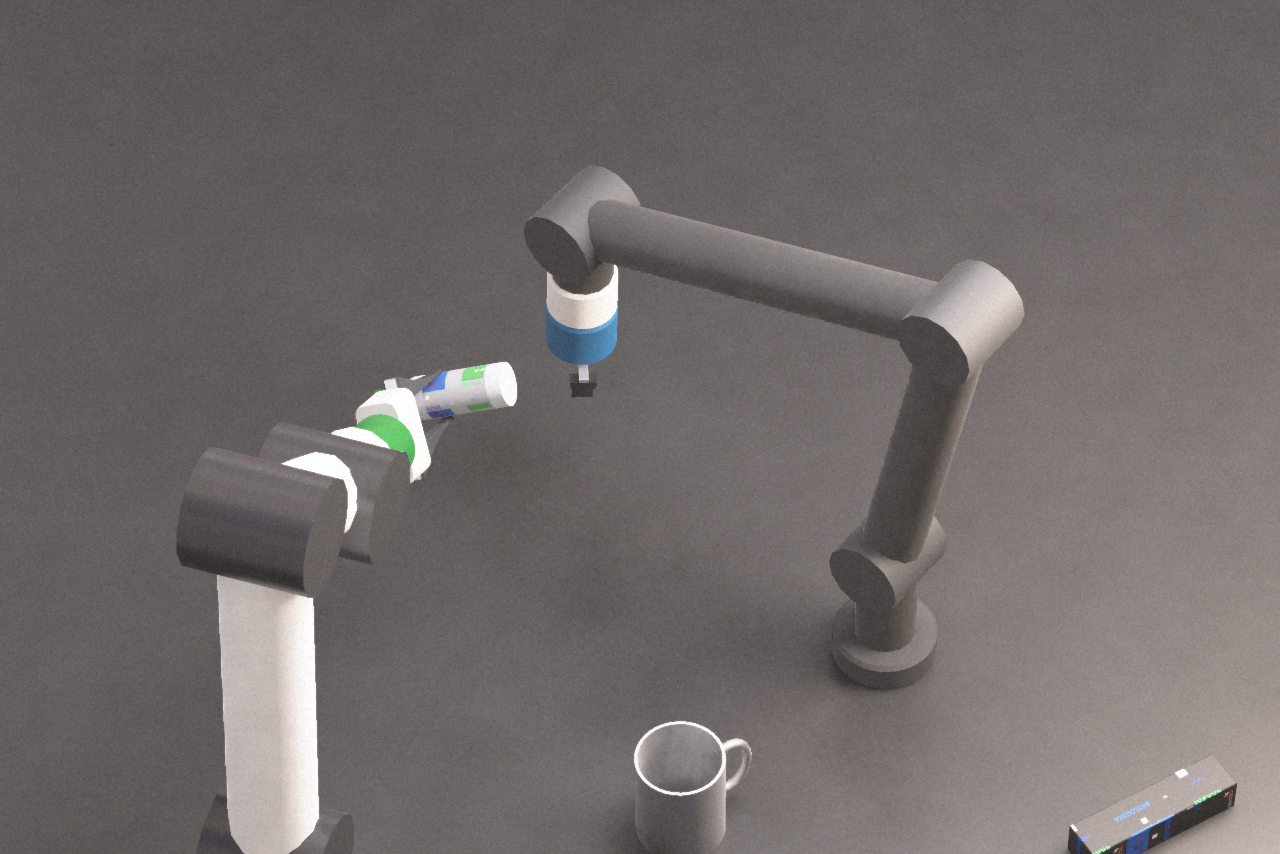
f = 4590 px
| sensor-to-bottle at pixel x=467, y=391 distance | 445 centimeters |
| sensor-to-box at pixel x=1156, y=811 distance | 447 centimeters |
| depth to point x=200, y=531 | 396 centimeters |
